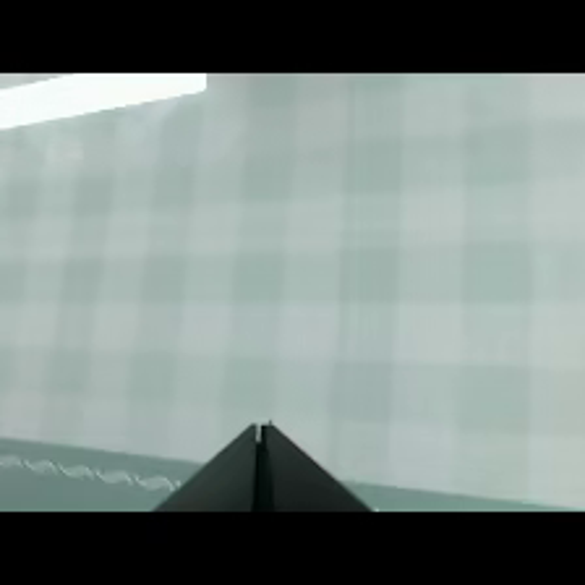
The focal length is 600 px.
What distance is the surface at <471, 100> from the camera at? about 38.4 centimeters
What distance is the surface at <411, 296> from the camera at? about 37.8 centimeters
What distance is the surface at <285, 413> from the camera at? about 40.0 centimeters
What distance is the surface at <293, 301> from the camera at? about 40.9 centimeters
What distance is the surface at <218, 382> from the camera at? about 42.4 centimeters
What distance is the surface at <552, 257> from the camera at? about 34.9 centimeters
